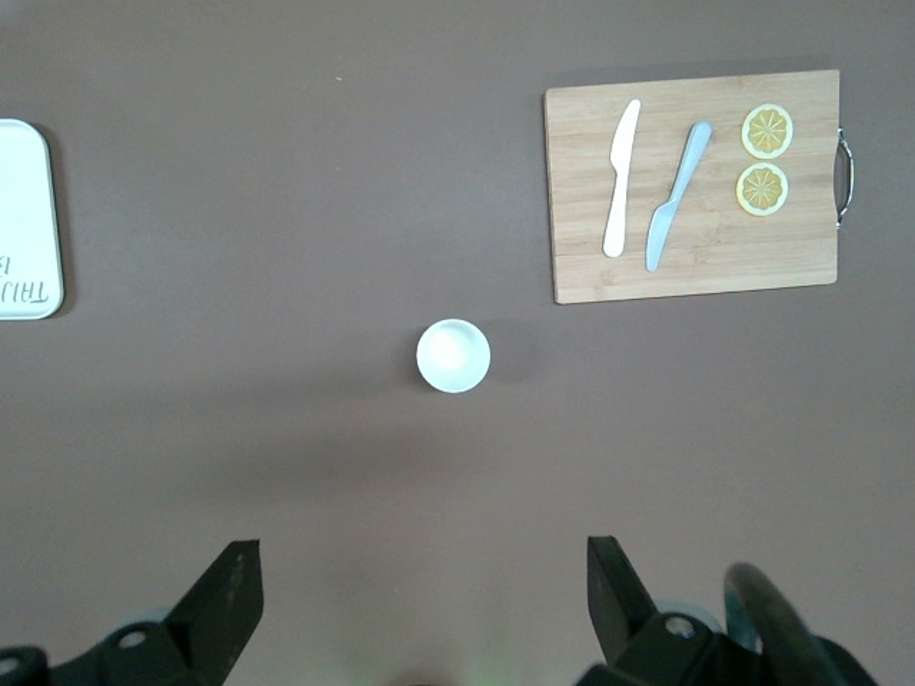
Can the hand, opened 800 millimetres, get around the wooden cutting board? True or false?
true
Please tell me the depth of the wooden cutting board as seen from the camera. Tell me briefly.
637 millimetres from the camera.
